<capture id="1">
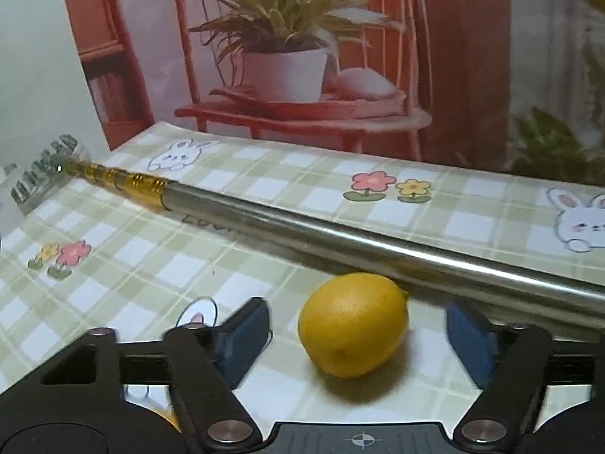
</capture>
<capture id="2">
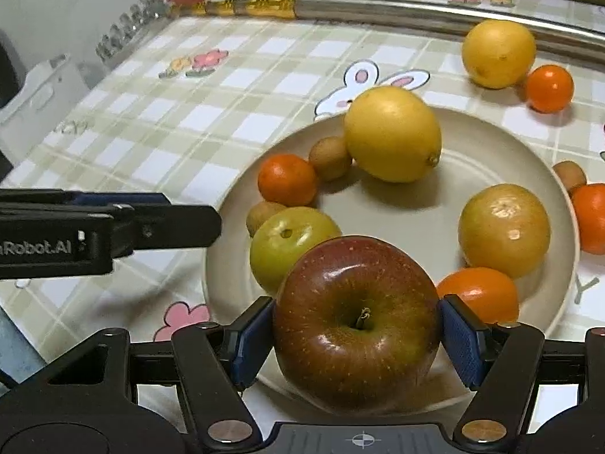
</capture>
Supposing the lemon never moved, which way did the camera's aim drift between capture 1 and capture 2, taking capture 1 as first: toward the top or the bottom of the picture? the bottom
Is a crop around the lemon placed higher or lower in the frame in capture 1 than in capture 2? lower
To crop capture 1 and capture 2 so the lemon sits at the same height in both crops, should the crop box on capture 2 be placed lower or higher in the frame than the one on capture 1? higher
